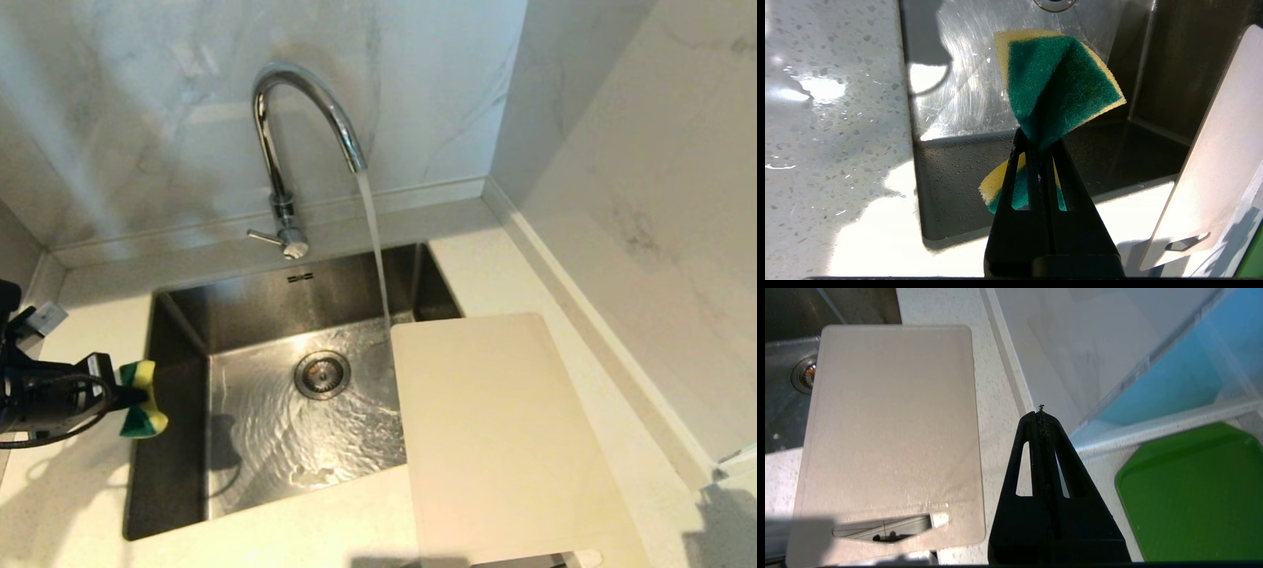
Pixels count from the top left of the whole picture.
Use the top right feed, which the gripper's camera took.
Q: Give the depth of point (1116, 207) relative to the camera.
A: 31.4cm, roughly.
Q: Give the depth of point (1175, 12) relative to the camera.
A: 45.0cm, roughly.
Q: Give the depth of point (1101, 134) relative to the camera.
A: 48.6cm, roughly.
